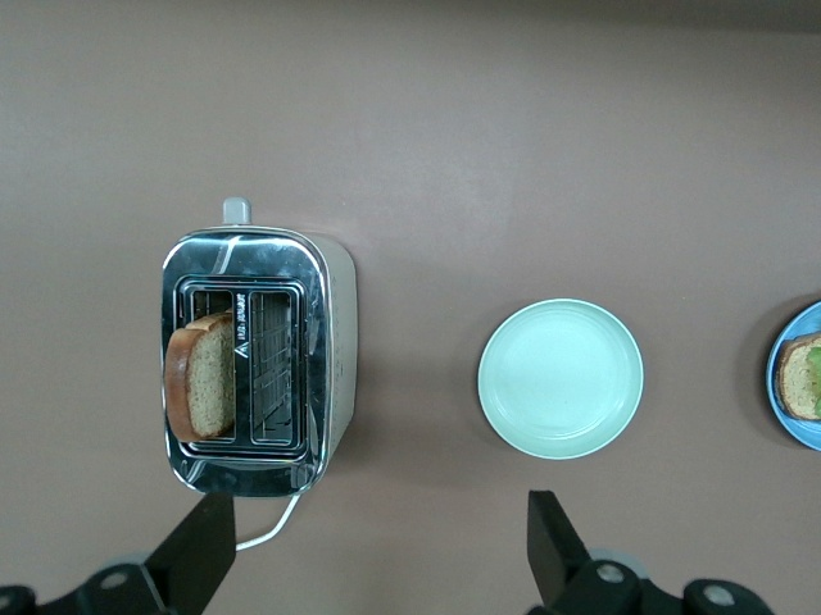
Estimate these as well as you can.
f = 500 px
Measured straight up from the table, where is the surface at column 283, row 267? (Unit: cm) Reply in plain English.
It's 18.3 centimeters up.
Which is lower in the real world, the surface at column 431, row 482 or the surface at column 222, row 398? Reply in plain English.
The surface at column 431, row 482 is lower.
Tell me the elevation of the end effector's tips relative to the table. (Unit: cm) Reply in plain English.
The tips are 45.5 centimeters up.
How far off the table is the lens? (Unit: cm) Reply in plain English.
The camera is at 61.1 centimeters.
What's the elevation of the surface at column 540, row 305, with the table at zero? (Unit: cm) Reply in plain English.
It's 1.5 centimeters up.
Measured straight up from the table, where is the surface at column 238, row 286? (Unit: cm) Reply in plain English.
It's 18.4 centimeters up.
